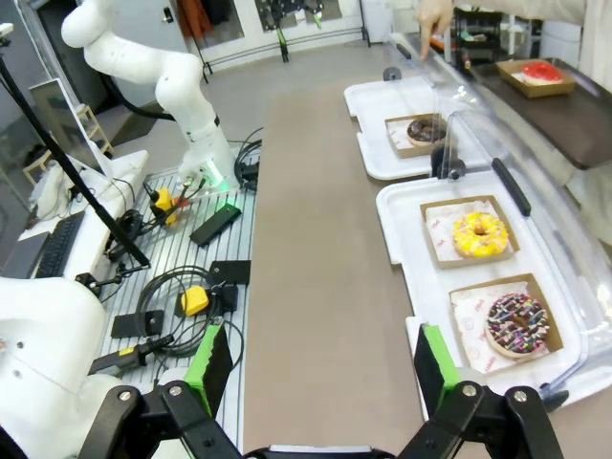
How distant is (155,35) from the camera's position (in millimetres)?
3317

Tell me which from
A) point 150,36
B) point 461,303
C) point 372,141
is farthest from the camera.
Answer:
point 150,36

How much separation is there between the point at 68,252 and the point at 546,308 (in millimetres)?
1162

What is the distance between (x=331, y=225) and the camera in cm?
64.1

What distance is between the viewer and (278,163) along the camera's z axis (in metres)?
0.815

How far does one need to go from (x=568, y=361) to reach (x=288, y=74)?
3651 mm

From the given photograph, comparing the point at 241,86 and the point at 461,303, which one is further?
the point at 241,86

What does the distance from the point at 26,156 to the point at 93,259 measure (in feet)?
7.715

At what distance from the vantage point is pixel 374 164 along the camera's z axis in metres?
0.705

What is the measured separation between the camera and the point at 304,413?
42.2 centimetres

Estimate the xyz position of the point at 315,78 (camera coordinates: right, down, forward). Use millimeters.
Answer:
(83, -1559, 3181)

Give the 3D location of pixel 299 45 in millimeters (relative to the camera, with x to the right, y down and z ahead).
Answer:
(-84, -2341, 3797)

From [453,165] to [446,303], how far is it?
26.4 centimetres

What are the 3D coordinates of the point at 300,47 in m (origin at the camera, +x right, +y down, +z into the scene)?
(-0.072, -2.321, 3.811)

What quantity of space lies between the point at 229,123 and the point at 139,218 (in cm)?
214.7

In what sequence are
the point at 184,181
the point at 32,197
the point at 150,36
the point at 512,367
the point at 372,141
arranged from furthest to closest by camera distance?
the point at 150,36, the point at 32,197, the point at 184,181, the point at 372,141, the point at 512,367

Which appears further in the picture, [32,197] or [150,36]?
[150,36]

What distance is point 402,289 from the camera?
0.519m

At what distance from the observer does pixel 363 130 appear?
80.9cm

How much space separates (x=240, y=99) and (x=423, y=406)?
3321 mm

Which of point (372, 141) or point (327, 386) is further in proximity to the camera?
point (372, 141)

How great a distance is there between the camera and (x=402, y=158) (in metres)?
0.715

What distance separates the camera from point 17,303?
0.283 meters
